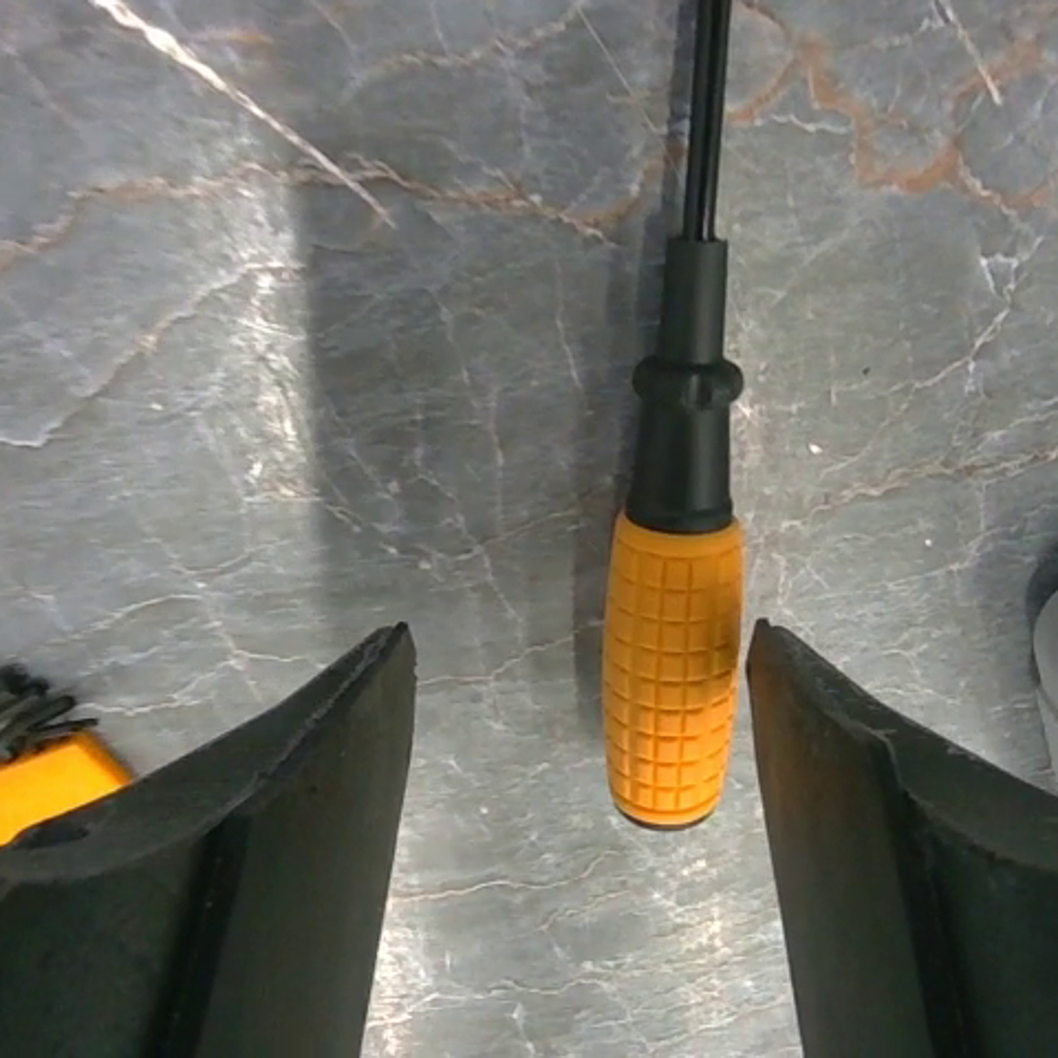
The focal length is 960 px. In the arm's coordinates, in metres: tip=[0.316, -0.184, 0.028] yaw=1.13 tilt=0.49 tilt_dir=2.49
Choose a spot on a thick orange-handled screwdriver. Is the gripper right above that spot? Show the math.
Thick orange-handled screwdriver: at (673, 589)
Where the gripper would land: (572, 599)
Offset right in the image ≈ 0.014 m
Offset up in the image ≈ 0.011 m
Image right, in the arm's axes = (cos(yaw), sin(yaw)) = (cos(1.13), sin(1.13)) = (0.427, 0.904)
Image up, in the arm's axes = (-sin(yaw), cos(yaw)) = (-0.904, 0.427)
Move = offset right × image right + offset up × image up = 0.014 × (0.427, 0.904) + 0.011 × (-0.904, 0.427) = (-0.004, 0.017) m
Goal = tip + move = (0.316, -0.184) + (-0.004, 0.017) = (0.312, -0.167) m
Length of the move = √((-0.004)² + 0.017²) = 0.017 m
Lined up (within 0.02 m)? 0.017 < 0.02, so yes
